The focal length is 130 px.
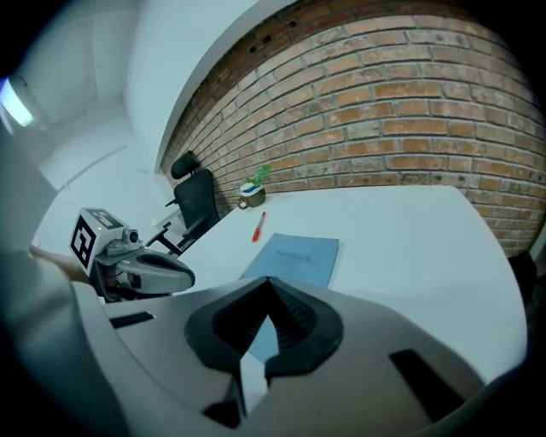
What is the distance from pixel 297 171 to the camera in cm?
56.7

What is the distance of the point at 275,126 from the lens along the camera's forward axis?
19.37 inches

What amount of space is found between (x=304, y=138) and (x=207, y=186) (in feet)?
2.63

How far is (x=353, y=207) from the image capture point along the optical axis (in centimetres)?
28.9

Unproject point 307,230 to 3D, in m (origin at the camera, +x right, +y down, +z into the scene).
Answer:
(0.085, 0.035, 0.290)

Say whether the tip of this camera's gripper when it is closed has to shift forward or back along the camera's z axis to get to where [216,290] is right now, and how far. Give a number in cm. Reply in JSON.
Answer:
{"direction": "back", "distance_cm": 3.1}

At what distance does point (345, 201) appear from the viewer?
0.33 m

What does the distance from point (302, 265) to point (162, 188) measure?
263.0cm

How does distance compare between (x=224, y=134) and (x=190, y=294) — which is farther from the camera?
(x=224, y=134)

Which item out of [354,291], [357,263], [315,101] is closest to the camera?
[354,291]

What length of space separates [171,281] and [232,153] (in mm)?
754

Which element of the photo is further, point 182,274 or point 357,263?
point 357,263

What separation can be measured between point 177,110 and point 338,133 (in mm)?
975

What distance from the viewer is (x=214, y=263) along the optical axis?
30.6 centimetres

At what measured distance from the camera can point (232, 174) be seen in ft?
2.72

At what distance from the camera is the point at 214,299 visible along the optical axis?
0.06m

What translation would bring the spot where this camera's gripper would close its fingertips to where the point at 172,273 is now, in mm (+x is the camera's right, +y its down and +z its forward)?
(-121, 23, 30)

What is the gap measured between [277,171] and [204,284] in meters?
0.56

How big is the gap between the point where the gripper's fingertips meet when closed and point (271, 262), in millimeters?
137

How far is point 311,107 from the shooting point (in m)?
0.38

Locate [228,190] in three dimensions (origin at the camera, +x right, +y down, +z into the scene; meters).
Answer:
(-0.333, -0.191, 0.976)

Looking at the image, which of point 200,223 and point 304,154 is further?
point 200,223

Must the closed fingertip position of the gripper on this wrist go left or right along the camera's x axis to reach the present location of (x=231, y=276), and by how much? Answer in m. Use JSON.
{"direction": "left", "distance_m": 0.075}

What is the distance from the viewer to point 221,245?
1.201 feet

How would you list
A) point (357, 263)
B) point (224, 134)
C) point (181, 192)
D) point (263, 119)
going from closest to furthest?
point (357, 263), point (263, 119), point (224, 134), point (181, 192)

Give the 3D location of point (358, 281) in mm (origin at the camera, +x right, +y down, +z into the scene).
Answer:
(127, 95, 153)

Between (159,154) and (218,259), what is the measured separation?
1712mm
